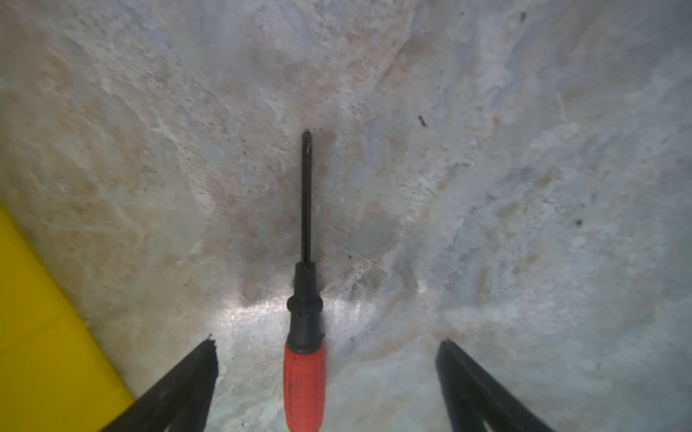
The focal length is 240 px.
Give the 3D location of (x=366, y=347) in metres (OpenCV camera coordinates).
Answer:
(0.018, 0.060, 0.117)

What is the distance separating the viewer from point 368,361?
0.119 m

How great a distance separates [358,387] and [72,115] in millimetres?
165

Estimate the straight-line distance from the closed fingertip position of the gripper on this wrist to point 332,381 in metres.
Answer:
0.040

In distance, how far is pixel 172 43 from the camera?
8.4 cm

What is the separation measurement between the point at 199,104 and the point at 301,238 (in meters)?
0.060

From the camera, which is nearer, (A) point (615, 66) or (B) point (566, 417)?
(A) point (615, 66)

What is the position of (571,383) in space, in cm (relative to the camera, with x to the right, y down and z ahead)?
(12.0, 7.8, 12.0)

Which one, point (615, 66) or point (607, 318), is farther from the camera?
point (607, 318)

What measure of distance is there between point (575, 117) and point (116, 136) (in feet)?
0.558

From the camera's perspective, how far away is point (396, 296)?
109 millimetres

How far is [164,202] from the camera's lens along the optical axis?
0.099m

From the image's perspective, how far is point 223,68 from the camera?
0.283ft

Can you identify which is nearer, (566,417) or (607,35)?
(607,35)

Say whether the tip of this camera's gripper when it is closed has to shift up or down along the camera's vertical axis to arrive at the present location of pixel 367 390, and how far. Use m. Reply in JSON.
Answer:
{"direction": "down", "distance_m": 0.034}

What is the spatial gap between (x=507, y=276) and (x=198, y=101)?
0.465ft

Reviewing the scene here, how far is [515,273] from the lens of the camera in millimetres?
105

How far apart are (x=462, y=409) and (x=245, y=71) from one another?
0.131m

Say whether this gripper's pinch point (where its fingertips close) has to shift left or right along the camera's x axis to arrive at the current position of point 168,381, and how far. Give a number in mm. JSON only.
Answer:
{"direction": "left", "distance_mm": 46}

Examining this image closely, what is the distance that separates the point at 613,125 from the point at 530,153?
2.9 cm

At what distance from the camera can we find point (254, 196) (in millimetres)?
98

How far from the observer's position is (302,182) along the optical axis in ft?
0.316

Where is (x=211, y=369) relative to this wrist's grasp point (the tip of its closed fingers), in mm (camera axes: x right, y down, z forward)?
(-41, 2, -7)

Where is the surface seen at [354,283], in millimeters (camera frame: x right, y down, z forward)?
(11, 29, 108)

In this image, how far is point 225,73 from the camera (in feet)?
0.284
